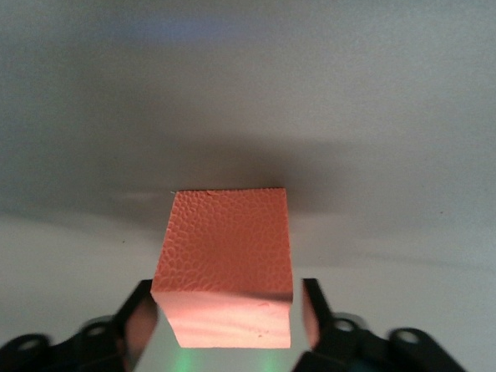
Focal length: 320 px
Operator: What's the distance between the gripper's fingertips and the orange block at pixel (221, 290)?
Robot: 25mm in a straight line.
